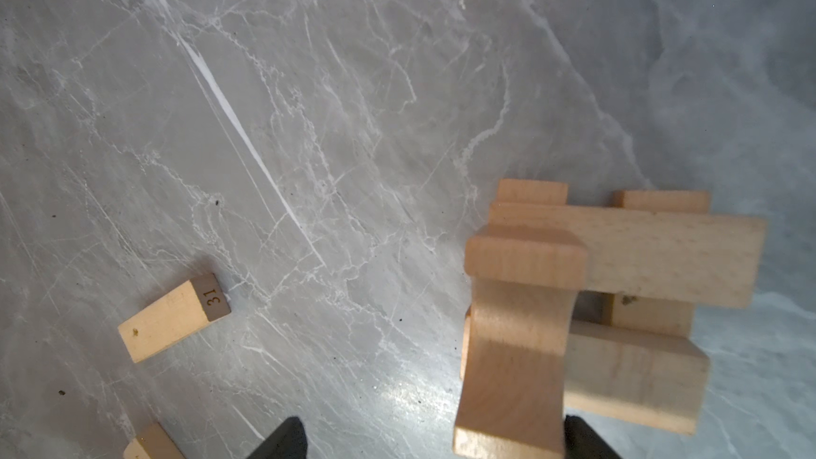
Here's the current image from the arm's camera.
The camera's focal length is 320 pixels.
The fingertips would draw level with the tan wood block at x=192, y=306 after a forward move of 8.3 cm.
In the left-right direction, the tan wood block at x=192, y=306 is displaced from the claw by 12.9 cm to the left.
